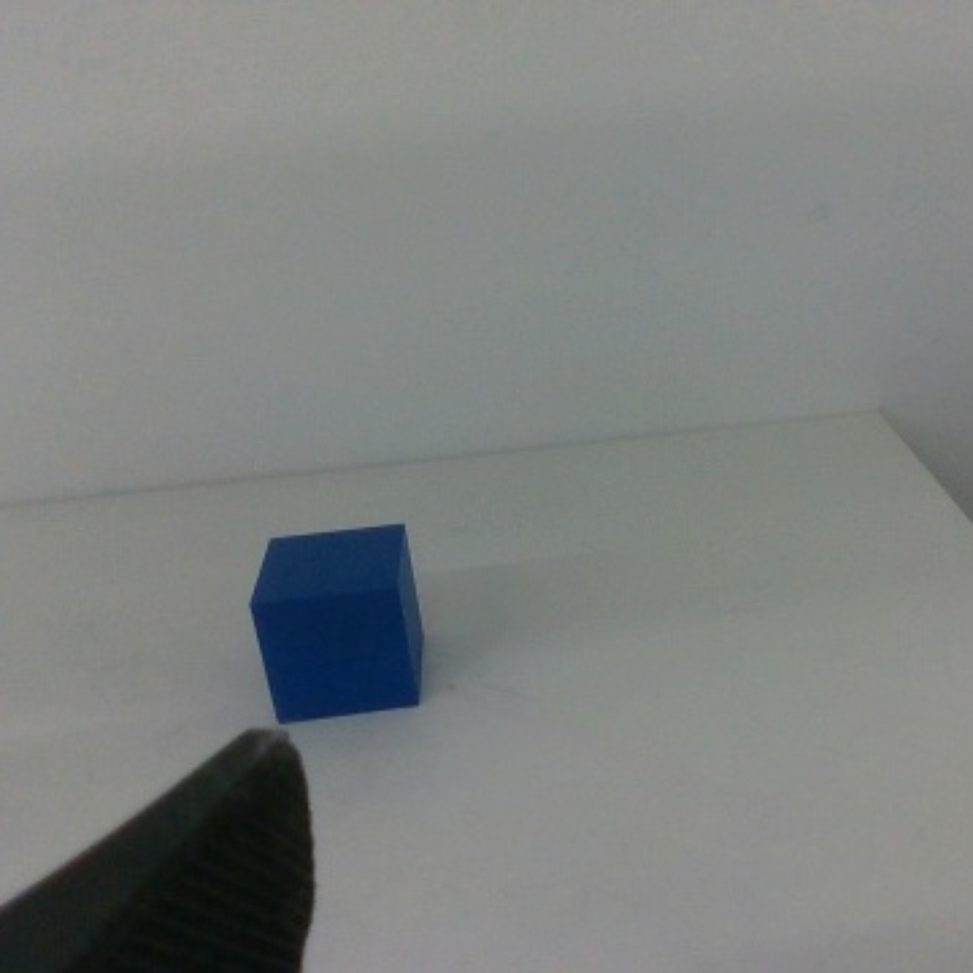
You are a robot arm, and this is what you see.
The blue cube located at [336, 595] measures 5.5 centimetres across.
From where the picture was taken, the blue cube located at [336, 595] is about 42.8 centimetres away.
